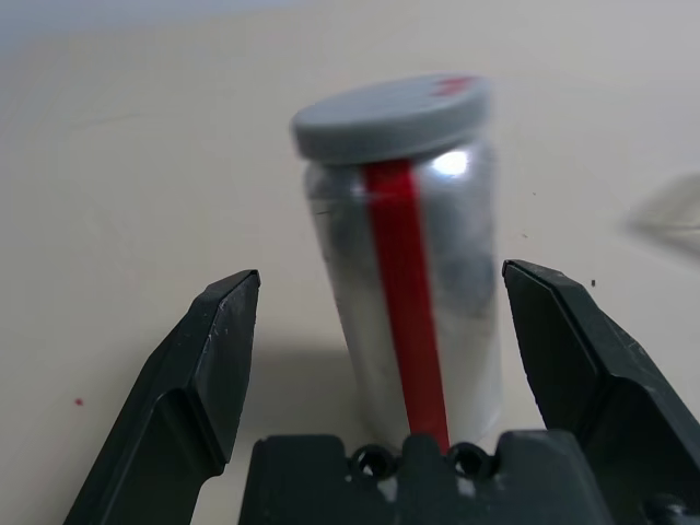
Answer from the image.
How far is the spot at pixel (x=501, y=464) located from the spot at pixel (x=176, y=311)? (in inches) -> Close to 7.8 in.
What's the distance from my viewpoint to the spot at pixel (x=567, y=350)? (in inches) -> Maybe 3.5 in.
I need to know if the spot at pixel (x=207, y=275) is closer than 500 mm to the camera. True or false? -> true
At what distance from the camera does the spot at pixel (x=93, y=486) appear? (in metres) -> It's 0.062 m away.
